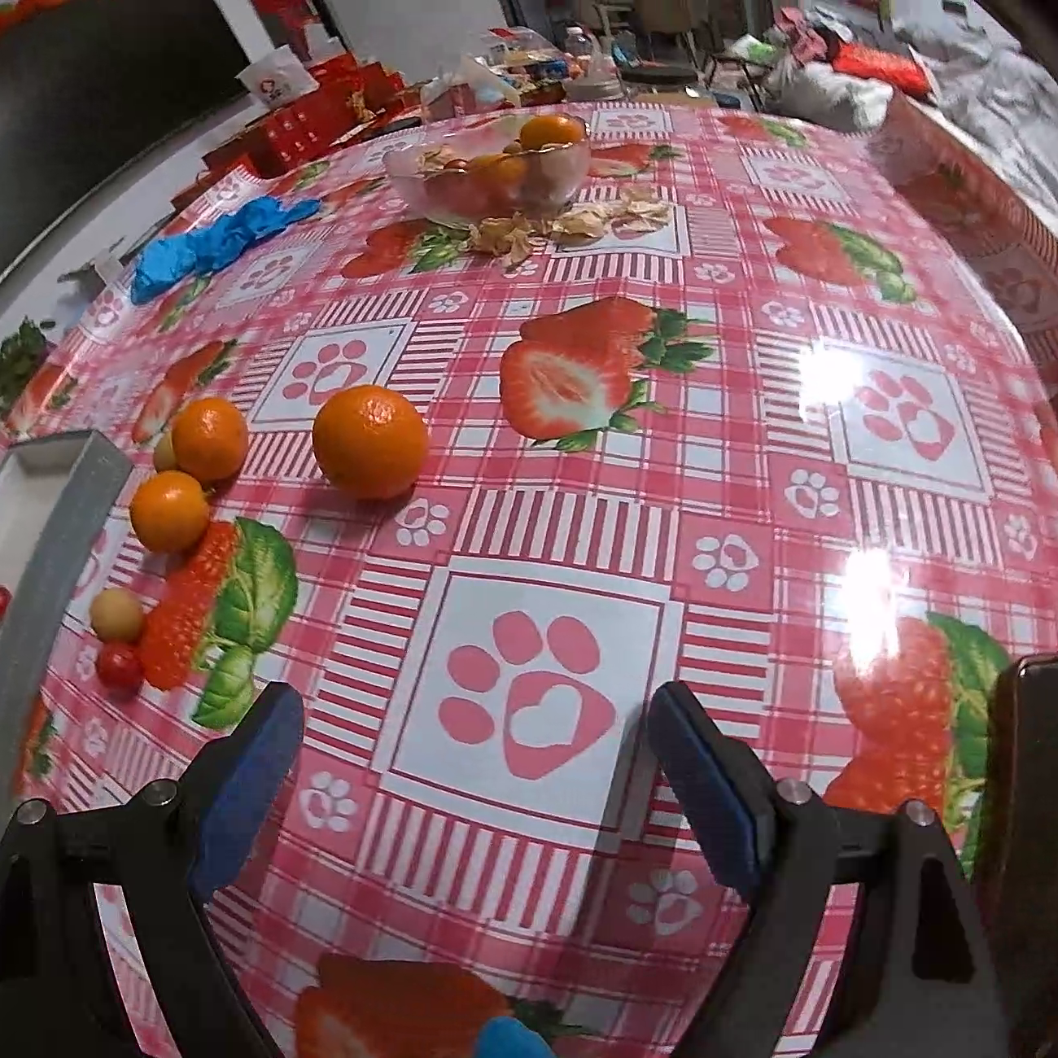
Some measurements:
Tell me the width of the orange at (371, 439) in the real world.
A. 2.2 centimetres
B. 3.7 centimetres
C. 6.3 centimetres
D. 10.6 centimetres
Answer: B
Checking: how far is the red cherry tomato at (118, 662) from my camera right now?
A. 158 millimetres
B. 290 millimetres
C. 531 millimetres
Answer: A
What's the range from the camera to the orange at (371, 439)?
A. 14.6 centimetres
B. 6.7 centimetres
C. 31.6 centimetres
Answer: A
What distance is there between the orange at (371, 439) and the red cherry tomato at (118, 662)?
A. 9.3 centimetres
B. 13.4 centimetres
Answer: B
